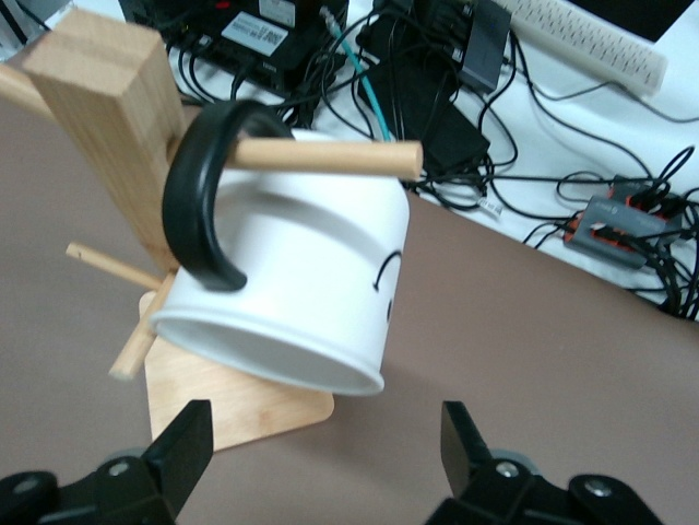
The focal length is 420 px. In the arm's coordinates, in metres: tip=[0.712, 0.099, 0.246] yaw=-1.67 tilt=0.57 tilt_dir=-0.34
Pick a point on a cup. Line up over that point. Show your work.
Cup: pixel (282, 292)
Spot straight below the gripper: (304, 457)
Offset right in the picture ≈ -0.019 m
Offset up in the picture ≈ 0.036 m
Picture right, in the arm's axes = (cos(yaw), sin(yaw)) = (cos(-1.67), sin(-1.67)) = (-0.099, -0.995)
Picture up, in the arm's axes = (-sin(yaw), cos(yaw)) = (0.995, -0.099)
Move = offset right * picture right + offset up * picture up = -0.019 * (-0.099, -0.995) + 0.036 * (0.995, -0.099) = (0.038, 0.015) m
New position = tip + move = (0.712, 0.099) + (0.038, 0.015) = (0.750, 0.114) m
Length of the move = sqrt(0.038^2 + 0.015^2) = 0.041 m
Lined up already (within 0.02 m)? 0.041 >= 0.02, so no
